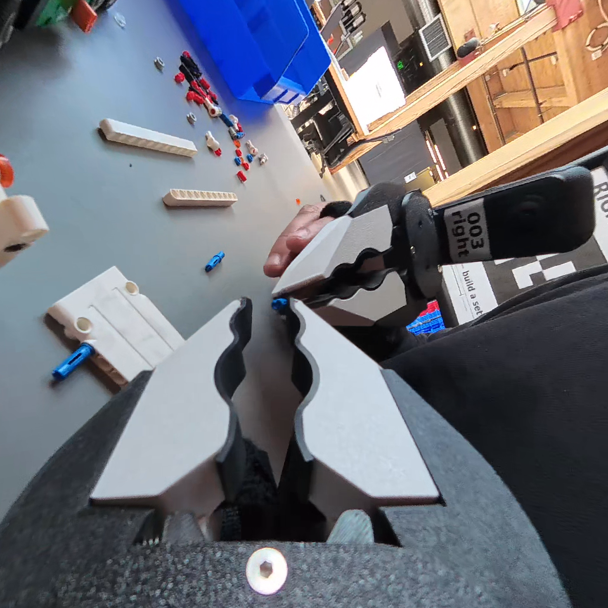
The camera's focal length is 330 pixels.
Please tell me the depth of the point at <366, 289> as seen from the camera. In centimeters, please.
19.7
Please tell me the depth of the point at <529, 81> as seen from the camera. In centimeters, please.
544.4
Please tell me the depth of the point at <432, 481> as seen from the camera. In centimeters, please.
6.6
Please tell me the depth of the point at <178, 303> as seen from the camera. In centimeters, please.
18.2
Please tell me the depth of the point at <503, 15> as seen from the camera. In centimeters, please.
527.2
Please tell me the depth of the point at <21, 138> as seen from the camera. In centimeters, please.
14.1
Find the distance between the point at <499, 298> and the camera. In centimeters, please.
63.3
